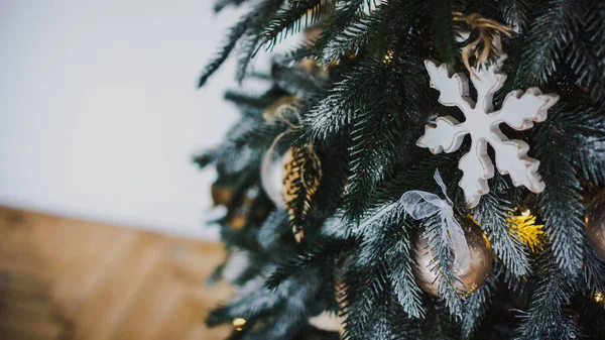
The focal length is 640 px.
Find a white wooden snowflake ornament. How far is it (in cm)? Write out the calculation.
Location: (486, 128)
Endpoints: (430, 60), (534, 192)
Apparent size = sqrt((534 - 430)^2 + (192 - 60)^2) = 168 px
Physical size: about 11.5 cm
Distance from the camera = focal length * physical size / apparent size = 640 * 11.5 / 168 = 43.8 cm
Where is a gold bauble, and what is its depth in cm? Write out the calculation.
Location: (464, 274)
Endpoints: (414, 275), (492, 251)
Apparent size = sqrt((492 - 414)^2 + (275 - 251)^2) = 82 px
Physical size: about 6.0 cm
Distance from the camera = focal length * physical size / apparent size = 640 * 6.0 / 82 = 46.8 cm
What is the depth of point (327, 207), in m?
0.560
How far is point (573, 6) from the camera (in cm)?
40.3
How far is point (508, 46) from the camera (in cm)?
45.6
